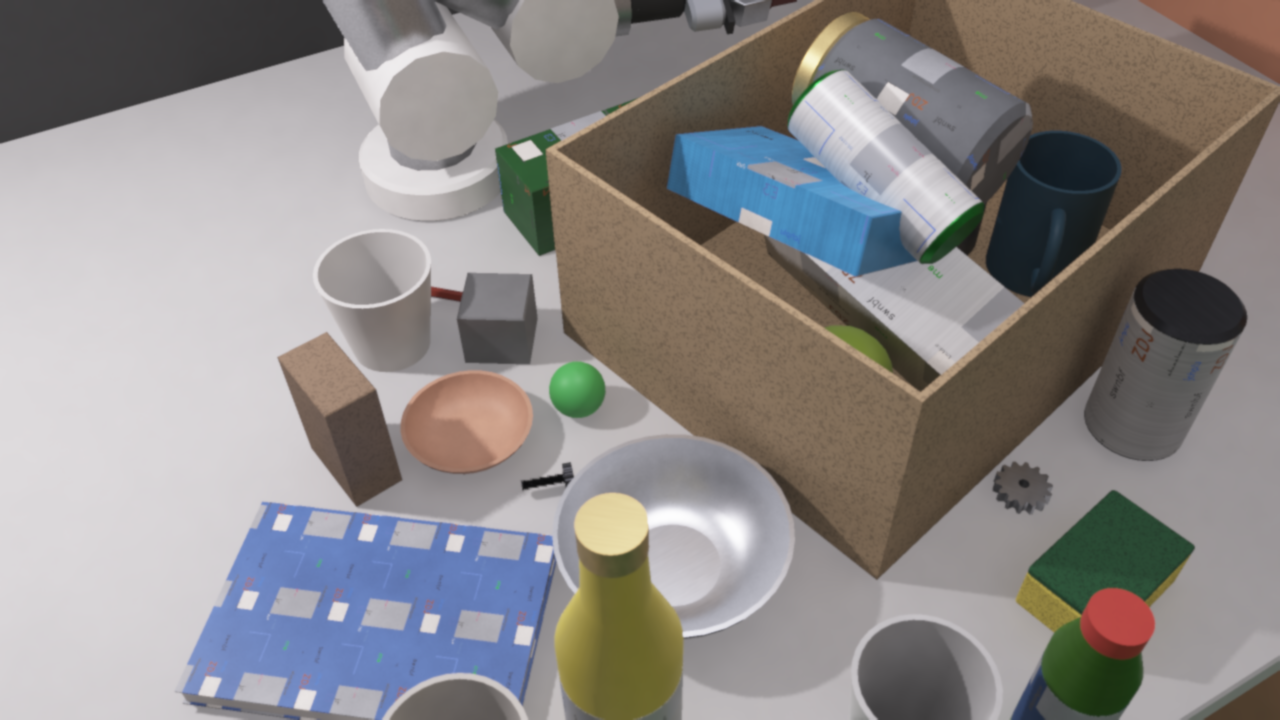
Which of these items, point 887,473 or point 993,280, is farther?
point 993,280

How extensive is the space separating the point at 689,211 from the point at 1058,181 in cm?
28.6

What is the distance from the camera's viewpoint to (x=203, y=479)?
759 mm

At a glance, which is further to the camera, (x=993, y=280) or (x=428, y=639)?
(x=993, y=280)

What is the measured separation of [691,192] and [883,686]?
1.169 ft

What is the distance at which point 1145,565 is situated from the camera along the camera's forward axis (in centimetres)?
65.5

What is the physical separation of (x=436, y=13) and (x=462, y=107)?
0.073 m

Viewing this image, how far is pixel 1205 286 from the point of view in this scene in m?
0.694

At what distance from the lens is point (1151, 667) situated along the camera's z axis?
0.653 metres

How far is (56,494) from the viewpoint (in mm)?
752

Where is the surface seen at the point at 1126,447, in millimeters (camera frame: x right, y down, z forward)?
(325, 58, 746)

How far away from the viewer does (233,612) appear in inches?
26.40

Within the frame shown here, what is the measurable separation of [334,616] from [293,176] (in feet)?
1.520

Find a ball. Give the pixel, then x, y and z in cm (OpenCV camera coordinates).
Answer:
(577, 389), at (-4.3, 2.0, 76.1)

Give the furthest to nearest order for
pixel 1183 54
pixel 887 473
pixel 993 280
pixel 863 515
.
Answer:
1. pixel 1183 54
2. pixel 993 280
3. pixel 863 515
4. pixel 887 473

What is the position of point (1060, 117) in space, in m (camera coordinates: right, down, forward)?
(0.336, -0.194, 0.891)

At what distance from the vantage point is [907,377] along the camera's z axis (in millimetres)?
785

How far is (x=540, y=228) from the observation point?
88.6 centimetres

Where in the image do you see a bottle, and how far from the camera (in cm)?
(618, 623), 47.8 cm
